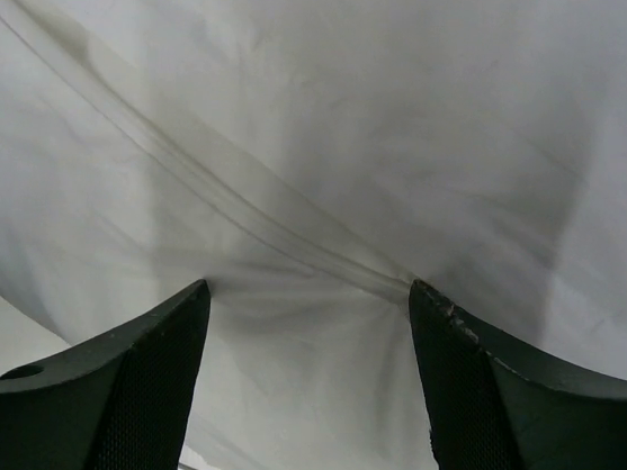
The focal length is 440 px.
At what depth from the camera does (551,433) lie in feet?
0.201

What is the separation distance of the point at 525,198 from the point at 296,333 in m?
0.093

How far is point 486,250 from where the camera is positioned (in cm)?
13.5

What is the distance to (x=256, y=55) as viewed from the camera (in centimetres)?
13.1

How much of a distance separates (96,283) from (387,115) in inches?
5.61

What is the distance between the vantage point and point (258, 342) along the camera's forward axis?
6.79 inches

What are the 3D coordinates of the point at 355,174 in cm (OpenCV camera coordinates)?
(1.3, -1.8, 13.5)

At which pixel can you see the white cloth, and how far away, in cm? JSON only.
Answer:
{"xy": [310, 181], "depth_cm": 14.0}

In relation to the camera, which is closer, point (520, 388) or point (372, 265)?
point (520, 388)

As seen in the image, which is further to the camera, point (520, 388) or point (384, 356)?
point (384, 356)

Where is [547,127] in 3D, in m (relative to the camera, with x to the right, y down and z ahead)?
(0.065, -0.030, 0.120)

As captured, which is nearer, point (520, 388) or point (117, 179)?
point (520, 388)

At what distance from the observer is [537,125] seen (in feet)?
0.396

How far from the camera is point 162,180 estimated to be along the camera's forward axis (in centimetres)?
15.8

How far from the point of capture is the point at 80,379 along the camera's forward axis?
0.070m

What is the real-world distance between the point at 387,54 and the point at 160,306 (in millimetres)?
94

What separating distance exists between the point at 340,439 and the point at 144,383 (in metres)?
0.109

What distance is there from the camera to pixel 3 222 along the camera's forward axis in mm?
196
